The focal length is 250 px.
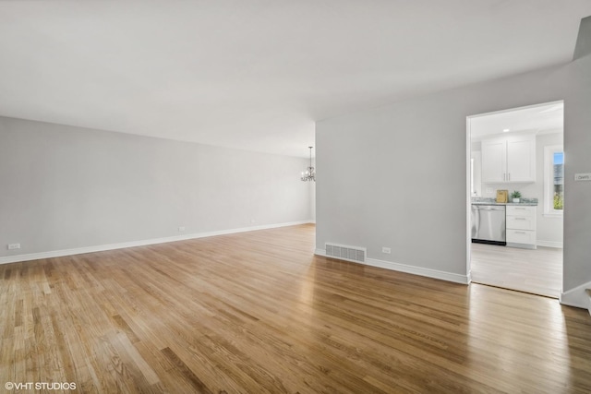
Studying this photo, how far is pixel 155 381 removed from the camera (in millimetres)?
1736

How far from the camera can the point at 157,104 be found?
4309mm

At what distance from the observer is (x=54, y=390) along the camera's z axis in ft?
5.47

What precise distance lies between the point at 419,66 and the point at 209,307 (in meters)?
3.83

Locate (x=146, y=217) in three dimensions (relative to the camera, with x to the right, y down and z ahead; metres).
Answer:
(-3.99, 0.54, 6.60)

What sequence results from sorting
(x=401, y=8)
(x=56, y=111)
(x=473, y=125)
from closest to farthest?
(x=401, y=8) → (x=56, y=111) → (x=473, y=125)

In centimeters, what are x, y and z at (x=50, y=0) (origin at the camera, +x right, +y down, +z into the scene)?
(-193, -155, 195)

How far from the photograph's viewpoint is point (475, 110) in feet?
11.3

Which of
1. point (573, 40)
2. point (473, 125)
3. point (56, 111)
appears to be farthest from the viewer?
point (473, 125)

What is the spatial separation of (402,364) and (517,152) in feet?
21.7

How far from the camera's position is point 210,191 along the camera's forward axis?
7.92 metres

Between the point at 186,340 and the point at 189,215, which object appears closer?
the point at 186,340

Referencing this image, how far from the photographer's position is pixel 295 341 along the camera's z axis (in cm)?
219

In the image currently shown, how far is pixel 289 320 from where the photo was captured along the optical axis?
8.41ft

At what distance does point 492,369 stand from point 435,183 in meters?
2.59

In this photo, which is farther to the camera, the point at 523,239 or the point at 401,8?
the point at 523,239

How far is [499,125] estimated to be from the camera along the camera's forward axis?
5.44 m

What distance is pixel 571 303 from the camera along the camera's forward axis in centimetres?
281

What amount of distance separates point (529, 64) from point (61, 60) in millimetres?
5448

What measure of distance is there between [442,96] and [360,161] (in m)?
1.61

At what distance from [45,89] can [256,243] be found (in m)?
4.89

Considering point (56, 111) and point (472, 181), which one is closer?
point (56, 111)

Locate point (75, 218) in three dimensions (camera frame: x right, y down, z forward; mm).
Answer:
(-4987, 481, 5590)
